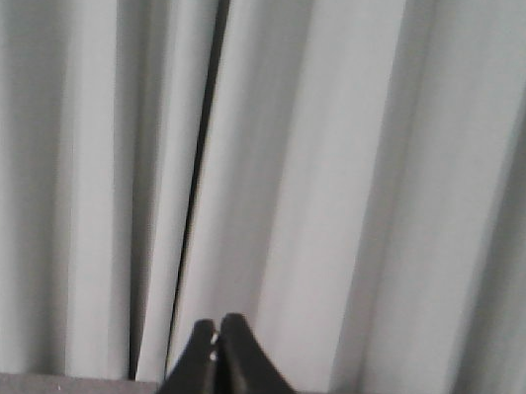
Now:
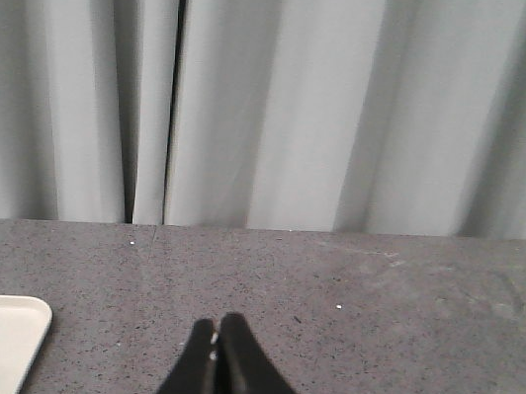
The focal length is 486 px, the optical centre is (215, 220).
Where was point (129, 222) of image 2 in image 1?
[132, 379]
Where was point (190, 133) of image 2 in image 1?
[193, 299]
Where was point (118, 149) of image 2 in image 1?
[127, 311]
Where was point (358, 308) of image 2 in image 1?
out of view
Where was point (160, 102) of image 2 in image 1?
[168, 272]
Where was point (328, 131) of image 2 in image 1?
[320, 300]
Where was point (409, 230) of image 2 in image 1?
[401, 391]
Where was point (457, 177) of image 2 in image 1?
[441, 344]
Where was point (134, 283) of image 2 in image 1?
out of view
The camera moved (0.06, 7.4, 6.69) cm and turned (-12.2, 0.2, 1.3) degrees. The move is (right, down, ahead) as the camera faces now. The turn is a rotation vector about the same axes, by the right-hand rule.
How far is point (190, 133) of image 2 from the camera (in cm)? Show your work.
In image 1: (193, 299)
Lens distortion: small
Without the rotation = (193, 299) rotated by (12.2, -0.2, -1.3) degrees = (192, 195)
Disparity in y = 195 - 133 = 62 px
Pixels from centre = 195 - 220 = -25 px
Depth = (focal length * move down - pixels from centre * move ahead) / disparity = (486 * 7.4 - (-25) * 6.69) / 62 = (3596.4 - (-167.25)) / 62 = 3763.65 / 62 = 60.7 cm
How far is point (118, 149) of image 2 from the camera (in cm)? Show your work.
In image 1: (127, 311)
Lens distortion: small
Without the rotation = (127, 311) rotated by (12.2, -0.2, -1.3) degrees = (128, 208)
Disparity in y = 208 - 149 = 59 px
Pixels from centre = 208 - 220 = -12 px
Depth = (focal length * move down - pixels from centre * move ahead) / disparity = (486 * 7.4 - (-12) * 6.69) / 59 = (3596.4 - (-80.28)) / 59 = 3676.68 / 59 = 62.3 cm
